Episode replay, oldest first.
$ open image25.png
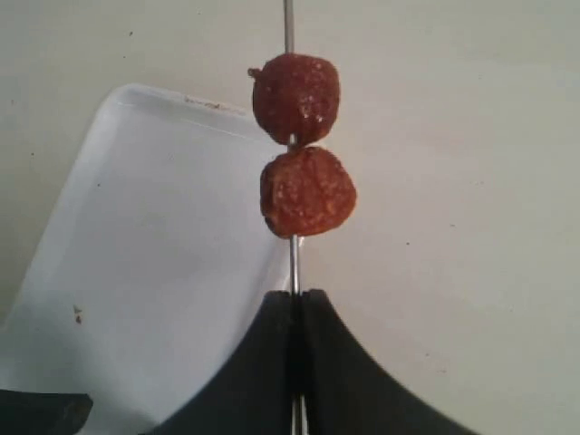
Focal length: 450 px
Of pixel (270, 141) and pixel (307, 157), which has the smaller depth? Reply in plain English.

Of pixel (270, 141) and pixel (307, 157), the one in front from the camera's view is pixel (307, 157).

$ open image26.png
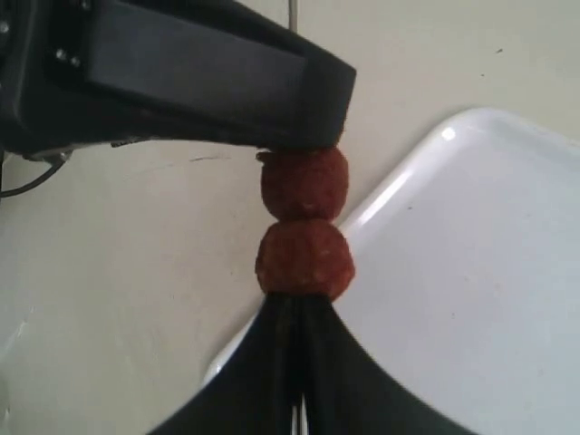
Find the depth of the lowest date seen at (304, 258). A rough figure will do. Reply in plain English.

The range from the camera to the lowest date seen at (304, 258) is 107 mm.

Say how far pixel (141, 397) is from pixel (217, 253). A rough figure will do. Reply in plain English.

distance from pixel (141, 397) to pixel (217, 253) is roughly 118 mm

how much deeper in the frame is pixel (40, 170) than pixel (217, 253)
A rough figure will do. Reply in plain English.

Taking pixel (217, 253) as the reference, pixel (40, 170) is farther away by 384 mm.

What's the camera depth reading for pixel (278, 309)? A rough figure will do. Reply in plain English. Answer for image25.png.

Judging by eye, pixel (278, 309) is 104 mm from the camera.

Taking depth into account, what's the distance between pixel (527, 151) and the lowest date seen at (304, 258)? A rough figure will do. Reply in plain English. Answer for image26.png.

From pixel (527, 151) to the lowest date seen at (304, 258) it is 186 mm.

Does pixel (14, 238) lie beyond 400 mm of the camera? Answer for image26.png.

yep

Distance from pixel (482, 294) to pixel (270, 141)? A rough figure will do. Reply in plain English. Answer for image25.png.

The vector from pixel (270, 141) to pixel (482, 294) has a length of 131 mm.

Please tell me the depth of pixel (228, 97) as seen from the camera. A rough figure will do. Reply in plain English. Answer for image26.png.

The camera's distance to pixel (228, 97) comes out to 95 mm.

